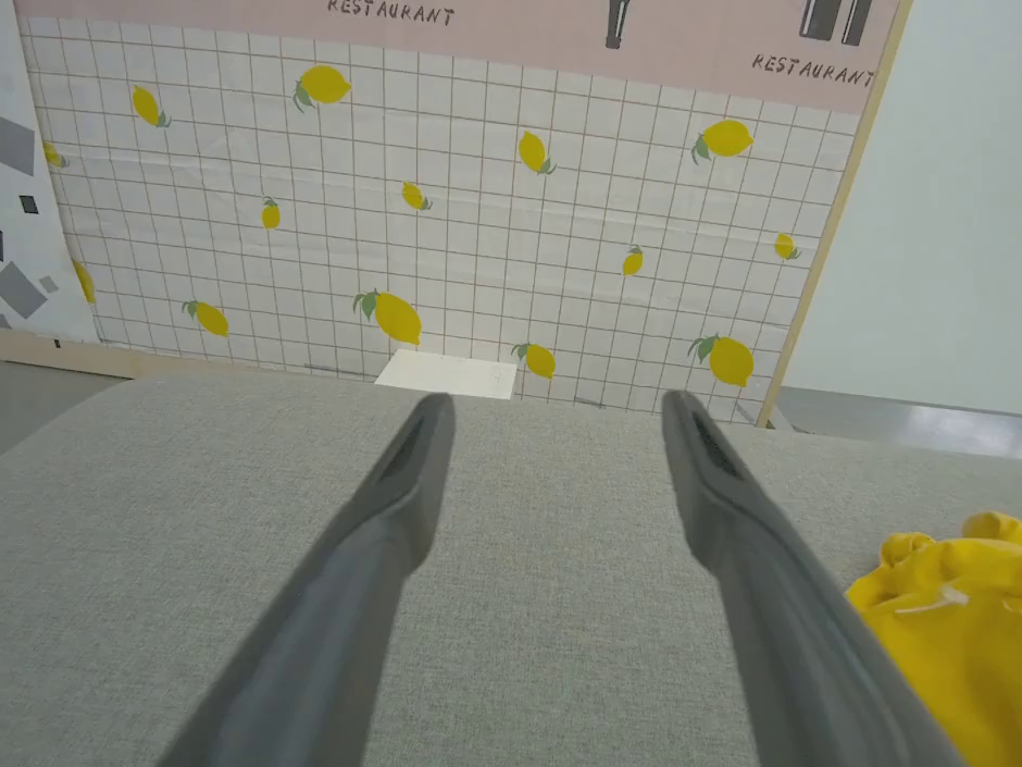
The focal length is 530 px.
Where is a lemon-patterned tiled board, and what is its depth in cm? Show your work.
Position in the image: (343, 202)
Endpoints: (54, 175), (808, 267)
Size in pixels = sqrt((808 - 54)^2 + (267 - 175)^2) = 760 px
Physical size: about 121.0 cm
Depth = focal length * physical size / size in pixels = 530 * 121.0 / 760 = 84.4 cm
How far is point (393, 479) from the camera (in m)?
0.09
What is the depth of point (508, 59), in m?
0.73
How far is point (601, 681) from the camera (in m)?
0.22
